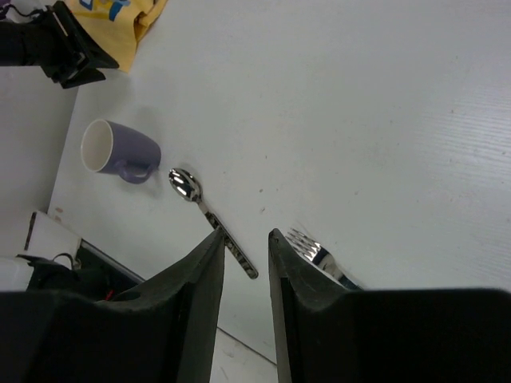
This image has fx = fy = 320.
Input: Suppose the yellow cloth placemat seen at [117, 24] moved straight down the image without any sideways drift. Would it end up in the right half of the frame?
Output: no
Input: In a selfie-style mirrored version of this photo, is the grey mug on the right side?
Output: yes
